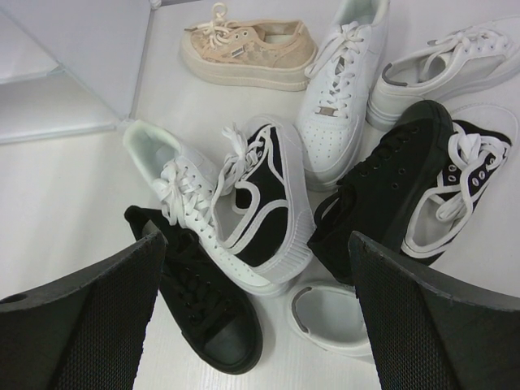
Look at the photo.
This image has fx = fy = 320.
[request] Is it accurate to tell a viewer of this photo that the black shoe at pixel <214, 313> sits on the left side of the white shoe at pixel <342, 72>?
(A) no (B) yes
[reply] (B) yes
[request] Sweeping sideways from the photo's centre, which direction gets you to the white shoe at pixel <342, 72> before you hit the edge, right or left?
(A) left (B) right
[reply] (B) right
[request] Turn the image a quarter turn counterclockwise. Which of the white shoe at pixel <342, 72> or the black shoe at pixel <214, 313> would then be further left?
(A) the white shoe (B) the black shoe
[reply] (A) the white shoe
